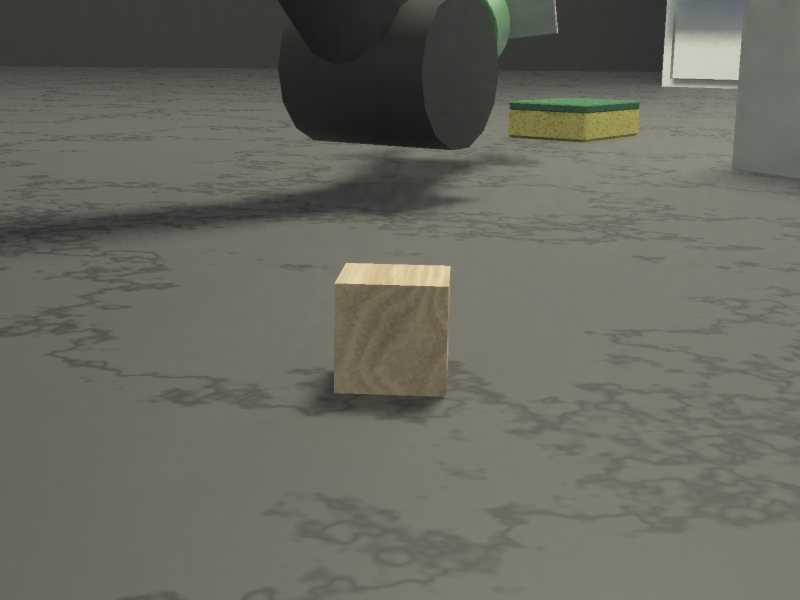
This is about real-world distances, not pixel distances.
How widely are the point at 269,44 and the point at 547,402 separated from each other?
8.745ft

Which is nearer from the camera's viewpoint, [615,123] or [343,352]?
[343,352]

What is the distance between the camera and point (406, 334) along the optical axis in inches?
9.04

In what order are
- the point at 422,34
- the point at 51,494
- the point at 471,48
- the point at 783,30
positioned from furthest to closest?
the point at 783,30
the point at 471,48
the point at 422,34
the point at 51,494

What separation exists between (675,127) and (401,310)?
0.836 meters

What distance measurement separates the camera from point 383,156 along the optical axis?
28.11 inches

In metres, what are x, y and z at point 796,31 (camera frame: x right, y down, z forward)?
(0.207, -0.140, 0.628)

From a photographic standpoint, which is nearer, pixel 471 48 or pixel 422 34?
pixel 422 34

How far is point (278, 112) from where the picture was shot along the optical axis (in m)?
1.126

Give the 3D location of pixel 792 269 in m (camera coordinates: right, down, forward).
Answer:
(0.122, -0.009, 0.372)

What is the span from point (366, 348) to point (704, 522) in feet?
0.262

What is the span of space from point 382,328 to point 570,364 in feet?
0.161

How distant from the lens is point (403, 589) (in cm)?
15.0

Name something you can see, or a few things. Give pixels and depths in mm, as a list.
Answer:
- sponge [573, 119]: 843 mm

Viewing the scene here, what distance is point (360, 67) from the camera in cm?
49.0

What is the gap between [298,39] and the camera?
1.663ft

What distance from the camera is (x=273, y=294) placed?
0.322 m

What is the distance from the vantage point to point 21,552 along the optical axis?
0.520ft
